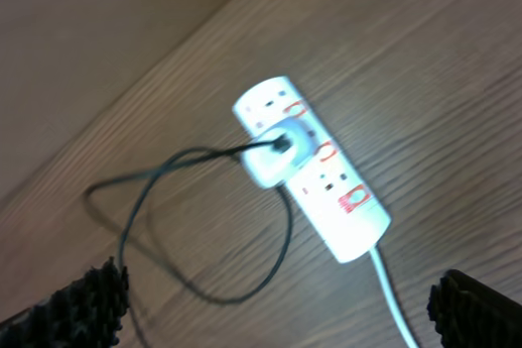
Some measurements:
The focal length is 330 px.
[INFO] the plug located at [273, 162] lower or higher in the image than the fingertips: higher
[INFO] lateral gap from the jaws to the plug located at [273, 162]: left by 1.5 centimetres
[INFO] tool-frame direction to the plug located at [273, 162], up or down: down
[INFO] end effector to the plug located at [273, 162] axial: 21.7 centimetres
